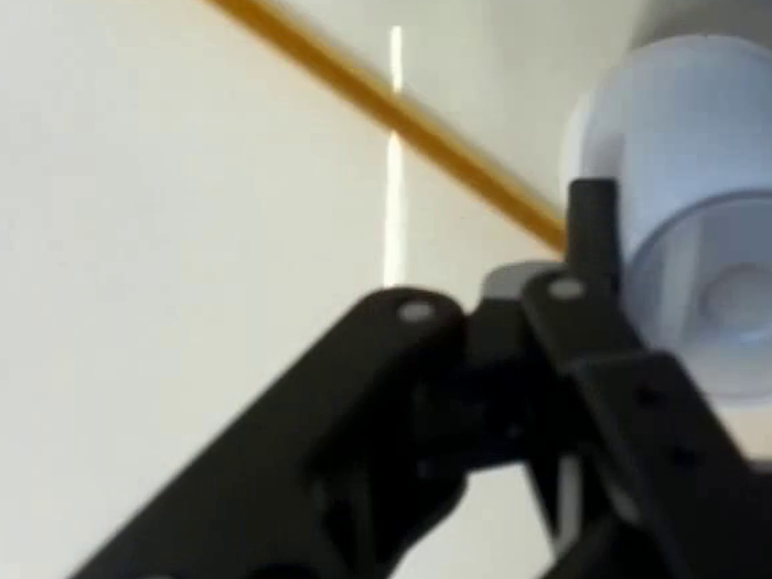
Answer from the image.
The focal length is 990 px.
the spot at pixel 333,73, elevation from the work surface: 0.000 meters
